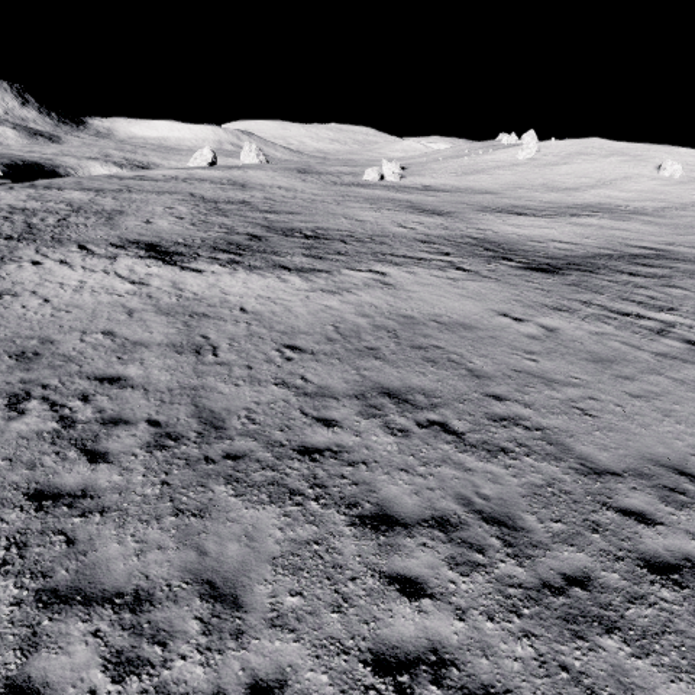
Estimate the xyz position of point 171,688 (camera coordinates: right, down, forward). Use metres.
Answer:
(-1.77, 3.49, 4.99)

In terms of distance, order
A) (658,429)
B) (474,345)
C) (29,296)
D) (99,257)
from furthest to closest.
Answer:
(99,257)
(29,296)
(474,345)
(658,429)

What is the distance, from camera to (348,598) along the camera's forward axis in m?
5.90

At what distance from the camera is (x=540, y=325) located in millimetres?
15684

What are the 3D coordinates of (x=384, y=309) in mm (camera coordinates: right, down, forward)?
(1401, -1414, 16765)

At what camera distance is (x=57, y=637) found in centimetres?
552

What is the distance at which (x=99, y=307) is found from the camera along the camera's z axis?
15.9 metres

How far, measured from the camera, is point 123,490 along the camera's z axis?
25.5ft

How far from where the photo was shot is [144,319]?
592 inches

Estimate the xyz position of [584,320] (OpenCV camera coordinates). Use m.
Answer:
(8.72, -1.00, 16.28)

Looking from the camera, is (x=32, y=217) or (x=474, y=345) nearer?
(x=474, y=345)

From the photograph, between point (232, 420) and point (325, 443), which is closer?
point (325, 443)

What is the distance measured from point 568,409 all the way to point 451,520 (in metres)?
4.92

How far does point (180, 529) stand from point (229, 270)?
15.7 metres

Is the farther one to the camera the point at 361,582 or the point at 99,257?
the point at 99,257

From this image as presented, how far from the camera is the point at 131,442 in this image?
8.96 m

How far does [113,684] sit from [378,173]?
248 feet

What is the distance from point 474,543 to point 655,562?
259 centimetres

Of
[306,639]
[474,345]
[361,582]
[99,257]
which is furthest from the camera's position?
[99,257]

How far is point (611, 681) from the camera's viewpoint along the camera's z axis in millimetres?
4896

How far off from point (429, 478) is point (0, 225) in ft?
101

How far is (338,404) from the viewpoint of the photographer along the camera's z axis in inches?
408

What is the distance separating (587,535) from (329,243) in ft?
77.6
